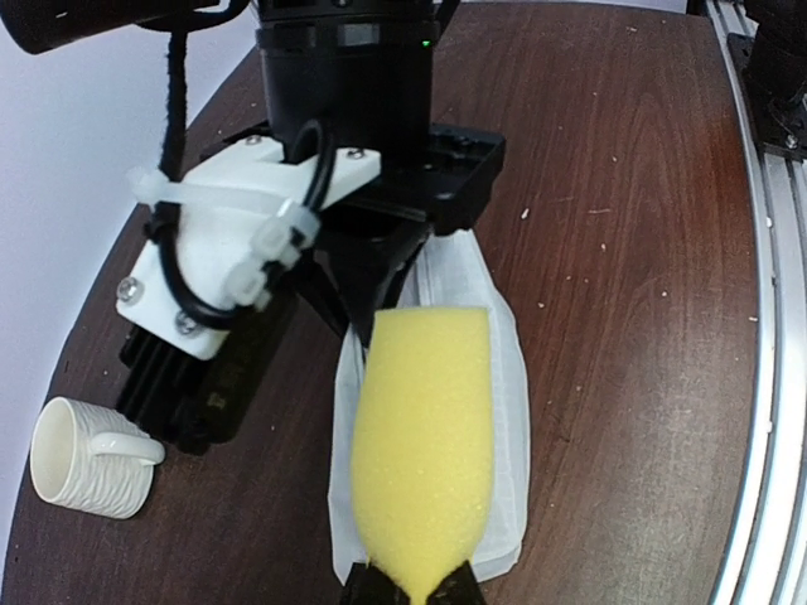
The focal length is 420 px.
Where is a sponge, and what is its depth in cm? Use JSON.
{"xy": [421, 465], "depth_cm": 7.8}
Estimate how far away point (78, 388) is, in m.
0.391
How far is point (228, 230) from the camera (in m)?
0.091
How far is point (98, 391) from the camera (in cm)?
37.6
